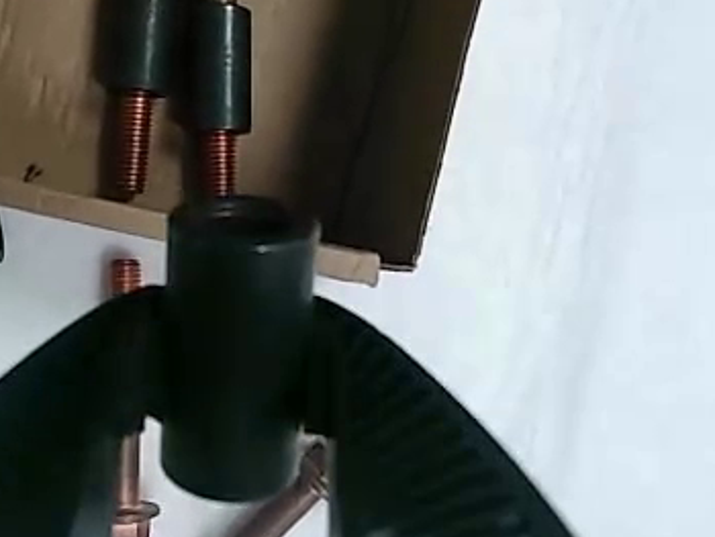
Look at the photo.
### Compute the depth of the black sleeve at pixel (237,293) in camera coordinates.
The black sleeve at pixel (237,293) sits about 123mm away.

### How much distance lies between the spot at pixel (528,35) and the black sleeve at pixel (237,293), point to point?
Straight line: 175mm.

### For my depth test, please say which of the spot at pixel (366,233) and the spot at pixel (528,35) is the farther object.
That's the spot at pixel (528,35).

